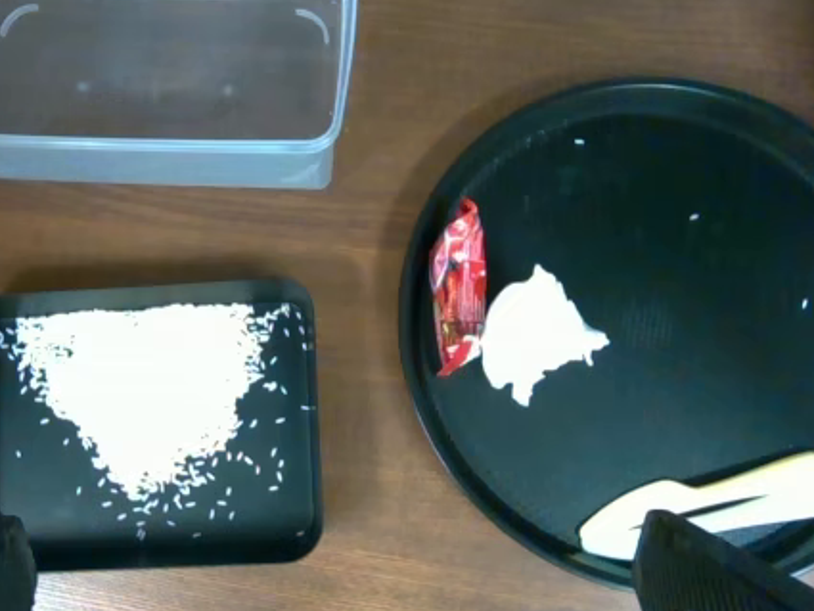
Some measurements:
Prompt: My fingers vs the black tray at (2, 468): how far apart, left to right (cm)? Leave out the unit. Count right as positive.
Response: -24

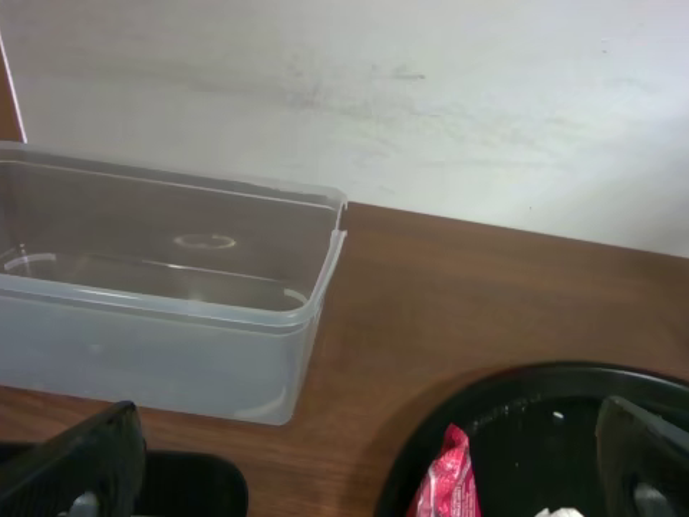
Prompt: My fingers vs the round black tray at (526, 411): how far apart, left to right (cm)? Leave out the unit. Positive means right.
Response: 11

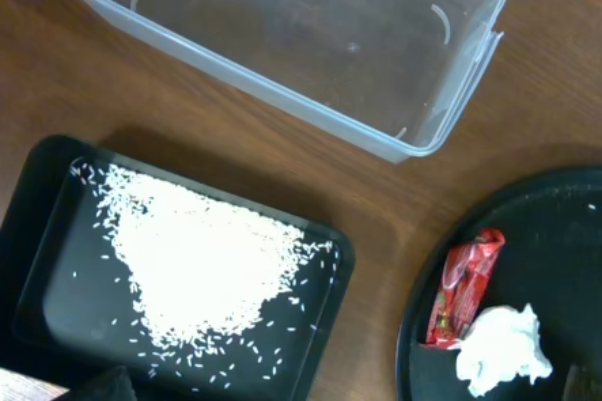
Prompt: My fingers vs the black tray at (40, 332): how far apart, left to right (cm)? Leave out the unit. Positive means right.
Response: -27

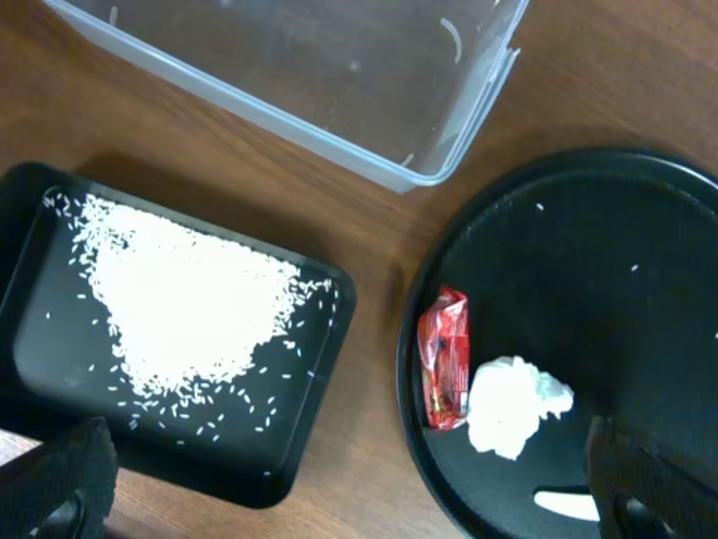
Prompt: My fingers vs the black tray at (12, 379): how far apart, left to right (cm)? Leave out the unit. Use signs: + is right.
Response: -26

